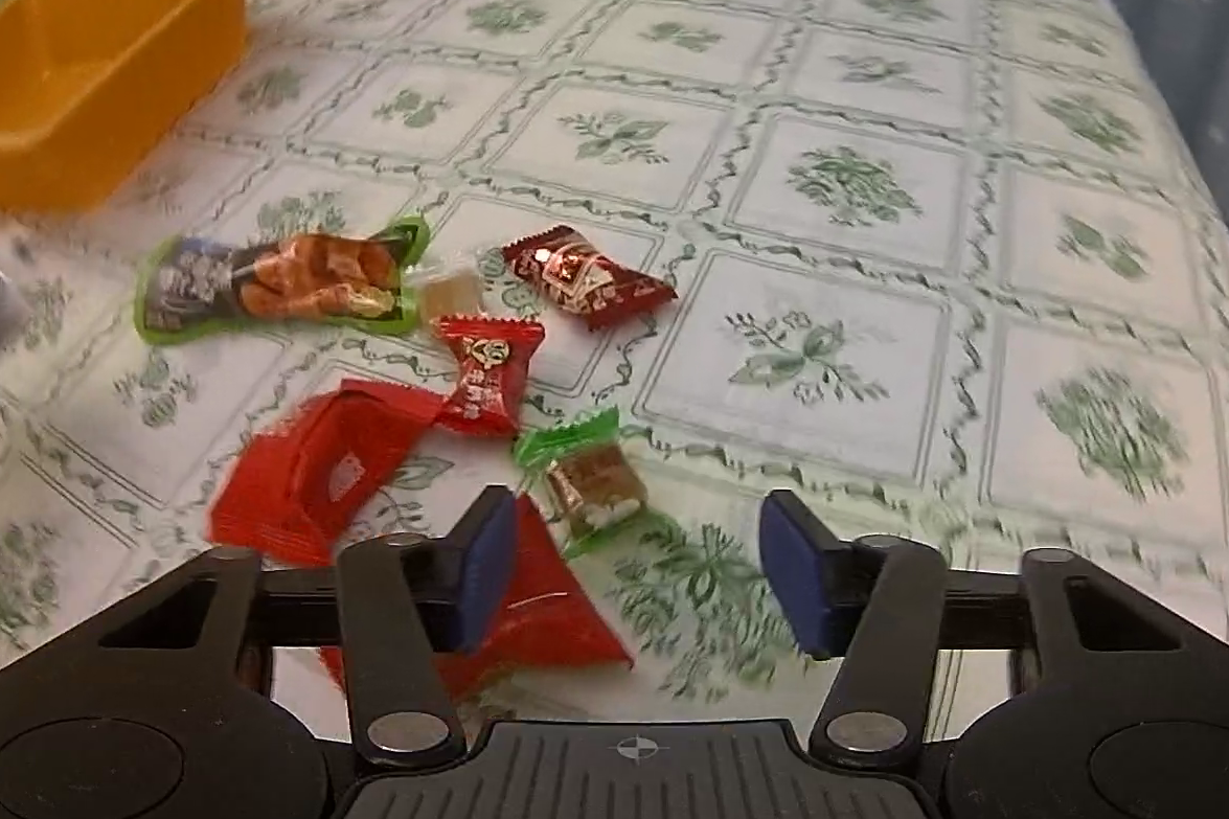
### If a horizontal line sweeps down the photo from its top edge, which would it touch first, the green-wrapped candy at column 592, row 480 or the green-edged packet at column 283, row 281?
The green-edged packet

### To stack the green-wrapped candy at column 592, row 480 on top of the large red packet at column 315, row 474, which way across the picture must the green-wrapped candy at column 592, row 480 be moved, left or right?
Left

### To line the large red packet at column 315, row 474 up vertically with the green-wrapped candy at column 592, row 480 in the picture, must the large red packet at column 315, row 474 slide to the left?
No

